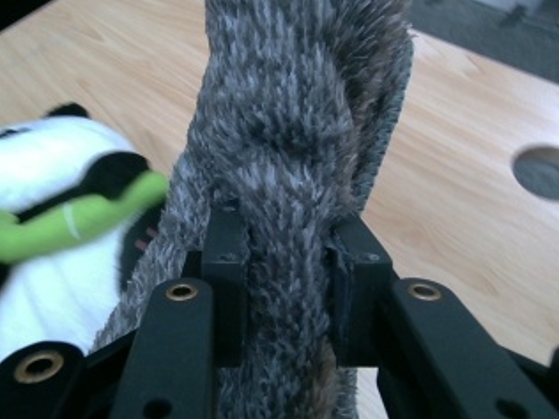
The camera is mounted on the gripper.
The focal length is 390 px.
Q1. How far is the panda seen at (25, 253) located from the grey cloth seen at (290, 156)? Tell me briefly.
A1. approx 13.3 cm

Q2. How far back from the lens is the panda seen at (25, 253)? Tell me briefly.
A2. Looks like 15.4 cm.

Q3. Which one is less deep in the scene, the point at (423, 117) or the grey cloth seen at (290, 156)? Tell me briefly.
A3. The grey cloth seen at (290, 156) sits closer.

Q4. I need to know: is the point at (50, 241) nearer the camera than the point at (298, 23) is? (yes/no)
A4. No.

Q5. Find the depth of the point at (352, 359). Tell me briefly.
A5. About 7.9 cm from the camera.

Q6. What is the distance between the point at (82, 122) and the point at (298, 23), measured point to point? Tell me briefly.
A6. About 19.0 cm.

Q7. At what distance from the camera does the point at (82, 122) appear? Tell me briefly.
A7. 22.5 cm from the camera.

